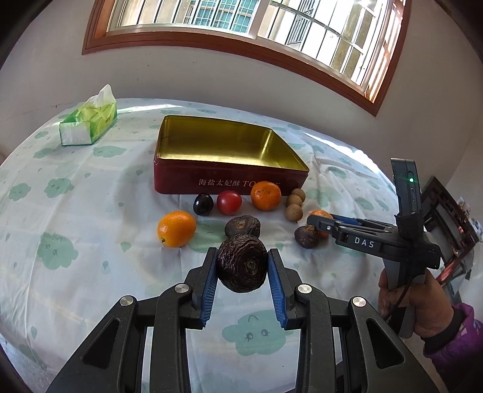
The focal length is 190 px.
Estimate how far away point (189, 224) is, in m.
0.175
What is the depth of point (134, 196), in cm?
20.9
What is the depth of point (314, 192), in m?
0.326
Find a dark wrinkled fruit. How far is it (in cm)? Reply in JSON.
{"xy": [242, 261], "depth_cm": 10.4}
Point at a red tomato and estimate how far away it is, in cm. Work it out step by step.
Position in the image: (228, 201)
Edges: (217, 196), (239, 207)
Apparent span = sqrt((239 - 217)**2 + (207 - 196)**2) = 25 px
Actual span ~ 2.9 cm
Distance from the camera = focal length * actual span / apparent span = 190 * 2.9 / 25 = 22.0 cm
